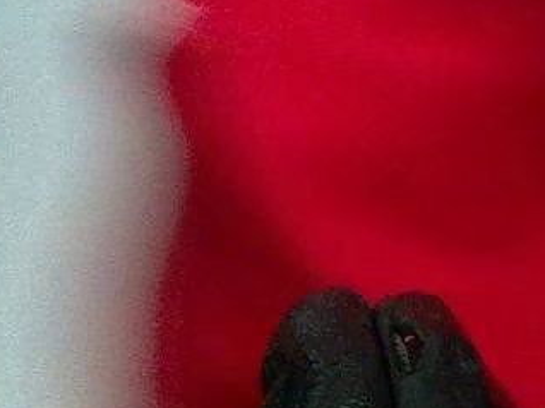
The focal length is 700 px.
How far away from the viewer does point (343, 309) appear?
0.076 m

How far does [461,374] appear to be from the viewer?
0.064 meters

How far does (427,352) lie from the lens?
0.068 metres

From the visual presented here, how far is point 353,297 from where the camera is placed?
0.077 meters

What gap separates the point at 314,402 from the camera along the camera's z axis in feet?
0.210
